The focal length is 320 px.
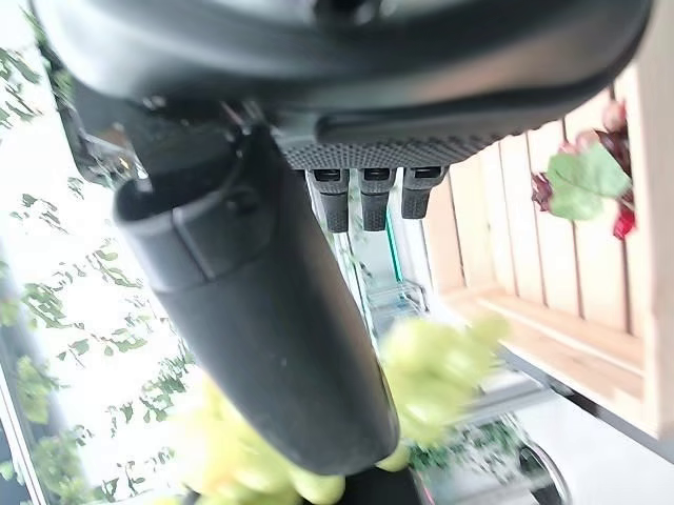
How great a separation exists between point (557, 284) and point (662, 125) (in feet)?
1.001

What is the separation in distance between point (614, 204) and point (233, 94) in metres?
0.396

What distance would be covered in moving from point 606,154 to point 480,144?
0.336 meters

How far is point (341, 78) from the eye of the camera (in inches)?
1.88

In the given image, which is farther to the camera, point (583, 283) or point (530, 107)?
point (583, 283)

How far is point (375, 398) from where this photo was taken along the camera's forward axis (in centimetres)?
9.6

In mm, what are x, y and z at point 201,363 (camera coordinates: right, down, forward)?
(-32, 24, 75)

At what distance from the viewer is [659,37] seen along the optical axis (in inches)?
8.25

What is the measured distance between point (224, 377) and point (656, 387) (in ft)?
1.095

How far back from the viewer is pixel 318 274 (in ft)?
0.233

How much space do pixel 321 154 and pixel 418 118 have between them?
0.112 feet

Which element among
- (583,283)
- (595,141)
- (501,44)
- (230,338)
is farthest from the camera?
(583,283)

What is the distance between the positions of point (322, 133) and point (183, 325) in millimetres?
49

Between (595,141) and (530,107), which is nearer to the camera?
(530,107)

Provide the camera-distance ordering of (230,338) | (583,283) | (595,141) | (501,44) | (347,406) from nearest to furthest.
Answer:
(501,44), (230,338), (347,406), (595,141), (583,283)

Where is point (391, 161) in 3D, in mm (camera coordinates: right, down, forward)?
(16, -29, 93)

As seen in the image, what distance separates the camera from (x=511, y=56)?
4.6 cm

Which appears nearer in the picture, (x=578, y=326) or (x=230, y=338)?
(x=230, y=338)

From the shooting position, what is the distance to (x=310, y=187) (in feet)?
0.451

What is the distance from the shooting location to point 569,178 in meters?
0.340

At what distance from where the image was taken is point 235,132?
0.178 feet

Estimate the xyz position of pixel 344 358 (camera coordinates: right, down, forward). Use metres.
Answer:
(0.002, 0.026, 0.083)

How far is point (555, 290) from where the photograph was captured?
1.569 feet
